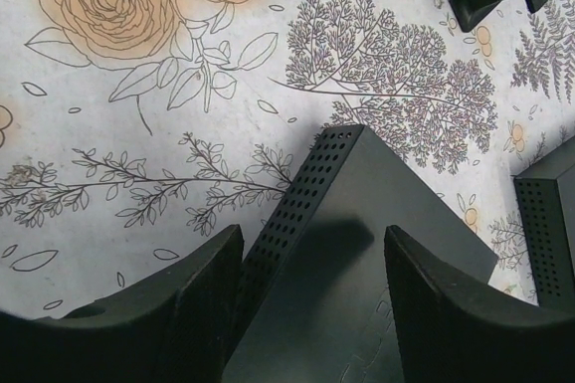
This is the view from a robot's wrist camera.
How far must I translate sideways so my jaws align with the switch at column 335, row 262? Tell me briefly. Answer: Roughly 0.007 m right for the switch at column 335, row 262.
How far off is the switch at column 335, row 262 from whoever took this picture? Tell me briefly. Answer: Depth: 0.148 m.
